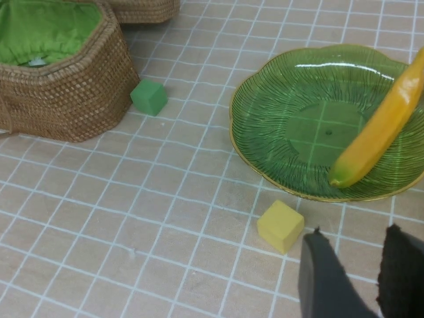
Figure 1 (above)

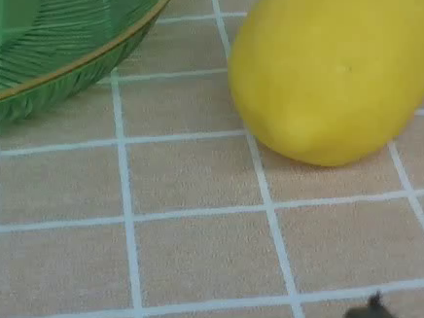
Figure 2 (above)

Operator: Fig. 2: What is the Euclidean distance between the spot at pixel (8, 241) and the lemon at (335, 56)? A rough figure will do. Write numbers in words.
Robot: five inches
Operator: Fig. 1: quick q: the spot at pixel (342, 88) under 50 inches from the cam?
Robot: yep
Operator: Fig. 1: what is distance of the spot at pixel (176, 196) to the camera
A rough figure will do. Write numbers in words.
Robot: twenty inches
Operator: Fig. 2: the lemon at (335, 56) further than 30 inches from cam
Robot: nope
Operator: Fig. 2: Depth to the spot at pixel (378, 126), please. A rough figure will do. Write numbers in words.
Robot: eleven inches
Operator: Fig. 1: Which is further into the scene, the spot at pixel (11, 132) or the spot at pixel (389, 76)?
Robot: the spot at pixel (11, 132)
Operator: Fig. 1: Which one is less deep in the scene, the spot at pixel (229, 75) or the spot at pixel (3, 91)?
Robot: the spot at pixel (3, 91)
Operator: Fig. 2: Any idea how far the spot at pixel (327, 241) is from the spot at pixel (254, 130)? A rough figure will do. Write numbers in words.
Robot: two inches
